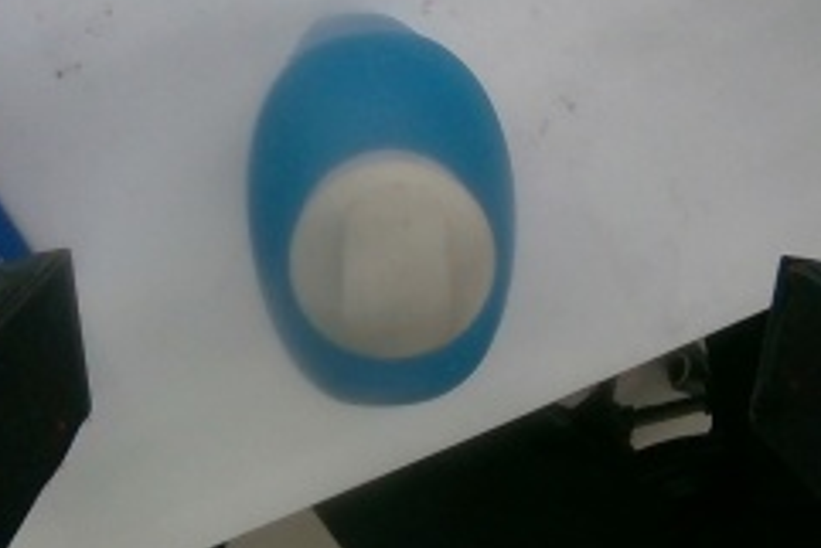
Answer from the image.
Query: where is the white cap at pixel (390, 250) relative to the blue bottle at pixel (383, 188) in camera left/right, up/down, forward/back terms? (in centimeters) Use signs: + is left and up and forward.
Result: (-0.1, -0.9, -0.3)
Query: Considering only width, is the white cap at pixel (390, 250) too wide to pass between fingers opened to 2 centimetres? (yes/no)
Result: yes
